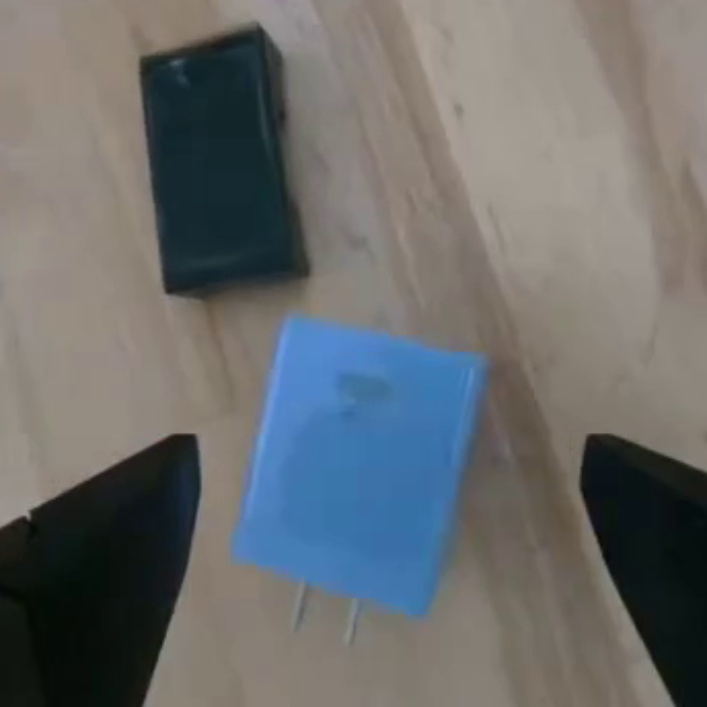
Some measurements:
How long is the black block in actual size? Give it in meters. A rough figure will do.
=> about 0.06 metres
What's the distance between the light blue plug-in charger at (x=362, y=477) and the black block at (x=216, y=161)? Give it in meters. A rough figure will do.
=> about 0.08 metres
